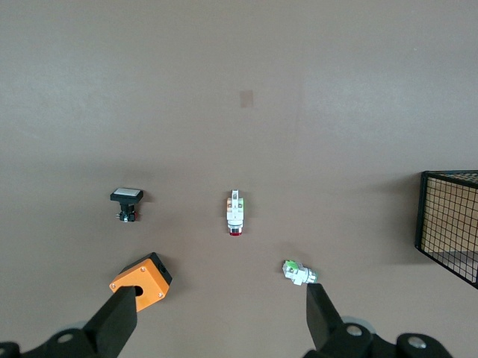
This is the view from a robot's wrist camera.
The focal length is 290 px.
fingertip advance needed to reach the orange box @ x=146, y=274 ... 33.9 cm.
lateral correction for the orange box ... Left.
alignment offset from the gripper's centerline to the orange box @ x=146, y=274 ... Left 15.9 cm; down 13.2 cm.
